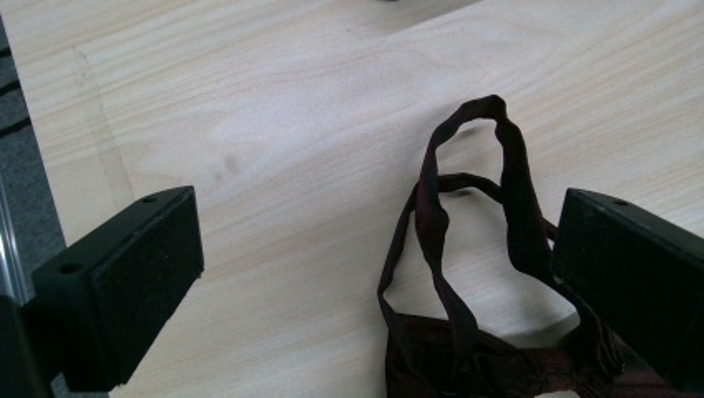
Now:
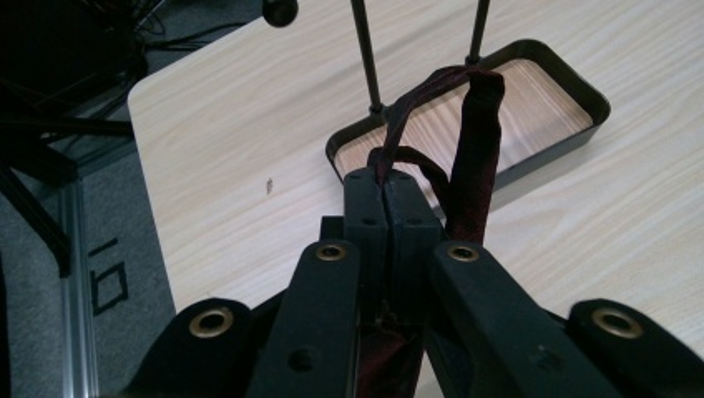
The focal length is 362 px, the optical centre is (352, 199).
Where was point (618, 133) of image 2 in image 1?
out of view
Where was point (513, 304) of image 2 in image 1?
on the gripper
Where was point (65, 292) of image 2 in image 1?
out of view
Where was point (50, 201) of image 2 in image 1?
out of view
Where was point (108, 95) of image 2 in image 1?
out of view
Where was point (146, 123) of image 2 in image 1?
out of view
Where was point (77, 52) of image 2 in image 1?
out of view
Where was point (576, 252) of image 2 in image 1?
[681, 49]
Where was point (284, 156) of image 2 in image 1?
out of view
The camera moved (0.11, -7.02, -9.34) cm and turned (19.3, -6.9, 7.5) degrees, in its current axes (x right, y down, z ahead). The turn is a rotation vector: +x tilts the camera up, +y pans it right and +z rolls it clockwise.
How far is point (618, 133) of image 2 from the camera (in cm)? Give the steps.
In image 1: out of view, so can't triangulate
Estimated depth ~ 28.0 cm
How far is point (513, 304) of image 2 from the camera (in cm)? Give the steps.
In image 1: it moves with the camera, so can't triangulate
Estimated depth ~ 6.2 cm
